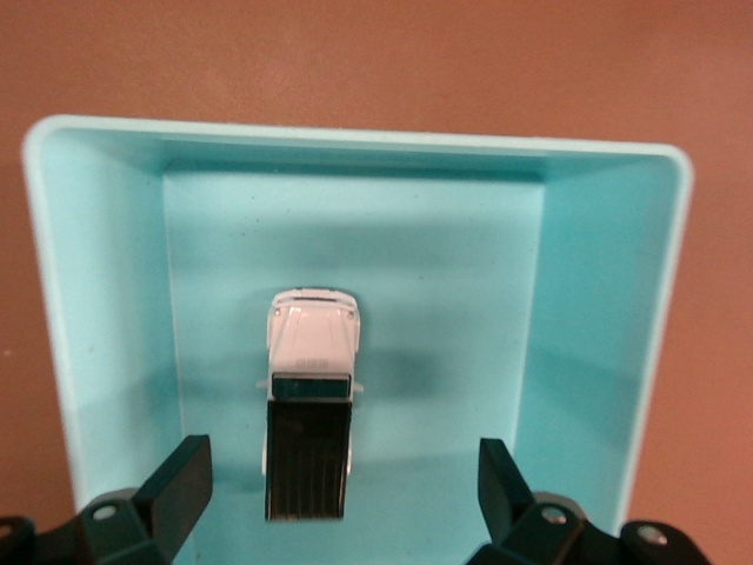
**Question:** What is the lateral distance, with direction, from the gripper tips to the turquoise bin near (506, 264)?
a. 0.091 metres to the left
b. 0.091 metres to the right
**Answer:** b

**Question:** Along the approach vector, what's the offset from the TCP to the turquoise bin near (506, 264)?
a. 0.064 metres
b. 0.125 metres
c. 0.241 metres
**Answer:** b

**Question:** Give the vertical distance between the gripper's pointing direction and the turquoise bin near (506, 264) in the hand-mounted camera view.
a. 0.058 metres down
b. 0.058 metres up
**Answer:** b

